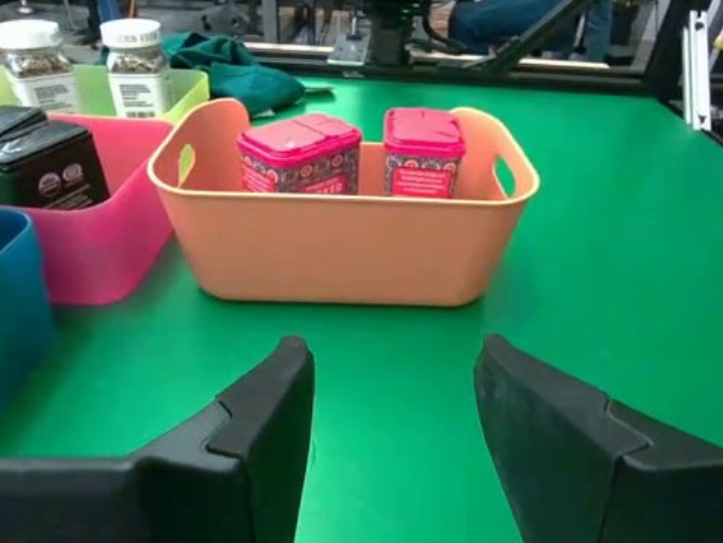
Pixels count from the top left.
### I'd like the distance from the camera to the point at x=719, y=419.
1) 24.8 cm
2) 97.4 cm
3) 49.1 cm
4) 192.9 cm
1

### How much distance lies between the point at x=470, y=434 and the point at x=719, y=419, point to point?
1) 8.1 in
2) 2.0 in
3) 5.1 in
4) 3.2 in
3

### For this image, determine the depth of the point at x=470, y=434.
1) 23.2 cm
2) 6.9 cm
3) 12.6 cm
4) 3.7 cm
1

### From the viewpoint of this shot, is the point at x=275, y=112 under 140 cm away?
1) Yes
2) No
1

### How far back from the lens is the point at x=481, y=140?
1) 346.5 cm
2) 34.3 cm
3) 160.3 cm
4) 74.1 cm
2

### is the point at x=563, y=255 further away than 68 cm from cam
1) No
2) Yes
1

